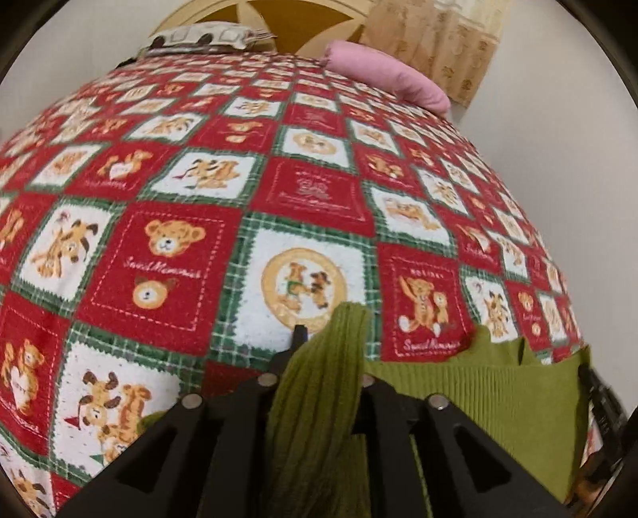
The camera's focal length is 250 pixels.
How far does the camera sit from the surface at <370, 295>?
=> 151 mm
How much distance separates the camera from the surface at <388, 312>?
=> 148 mm
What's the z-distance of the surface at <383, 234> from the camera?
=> 183 mm
